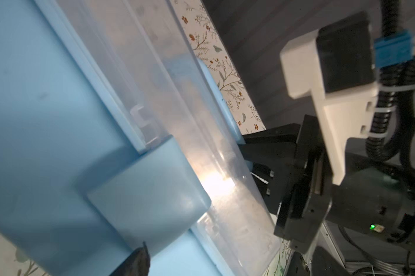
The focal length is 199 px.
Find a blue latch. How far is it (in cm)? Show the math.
Location: (148, 201)
Edge pixels: (128, 165), (176, 237)
Size in pixels = sqrt((176 - 128)^2 + (237 - 165)^2) = 87 px
Actual size: about 4.4 cm
Depth = focal length * actual size / size in pixels = 199 * 4.4 / 87 = 10.1 cm
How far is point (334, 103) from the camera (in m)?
0.117
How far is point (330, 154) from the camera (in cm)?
13.2
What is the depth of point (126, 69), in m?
0.103
